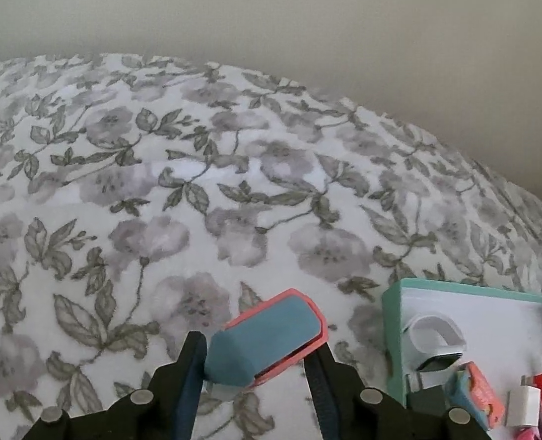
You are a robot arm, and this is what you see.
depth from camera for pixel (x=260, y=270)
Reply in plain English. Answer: Maybe 245 mm.
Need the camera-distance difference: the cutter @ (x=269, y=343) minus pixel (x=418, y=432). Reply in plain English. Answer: The gap is 36 mm.
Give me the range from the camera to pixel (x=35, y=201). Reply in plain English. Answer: Pixel (x=35, y=201) sits about 227 mm away.
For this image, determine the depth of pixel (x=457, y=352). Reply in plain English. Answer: Estimated at 193 mm.
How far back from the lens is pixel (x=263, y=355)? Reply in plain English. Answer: Around 92 mm.
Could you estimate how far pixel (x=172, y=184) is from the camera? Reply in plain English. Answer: Looks like 278 mm.
